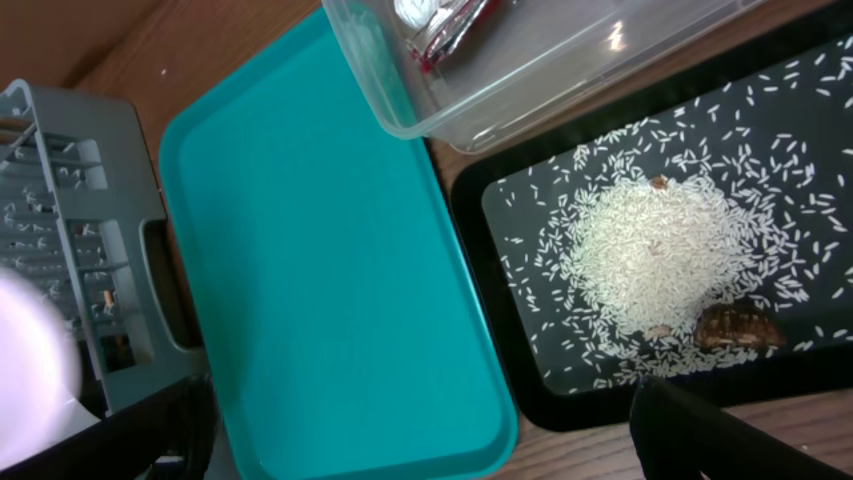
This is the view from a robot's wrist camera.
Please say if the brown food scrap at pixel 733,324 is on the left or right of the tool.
right

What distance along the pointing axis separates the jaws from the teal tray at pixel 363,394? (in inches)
8.7 inches

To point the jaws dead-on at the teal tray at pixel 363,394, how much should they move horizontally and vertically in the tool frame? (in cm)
left: 5.4 centimeters / down: 21.5 centimeters

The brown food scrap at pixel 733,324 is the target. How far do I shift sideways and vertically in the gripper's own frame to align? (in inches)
right: 7.3 inches / down: 3.2 inches

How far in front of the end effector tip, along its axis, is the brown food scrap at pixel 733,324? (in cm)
14.1 centimeters

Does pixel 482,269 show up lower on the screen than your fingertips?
no

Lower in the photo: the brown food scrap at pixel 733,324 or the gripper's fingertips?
the gripper's fingertips

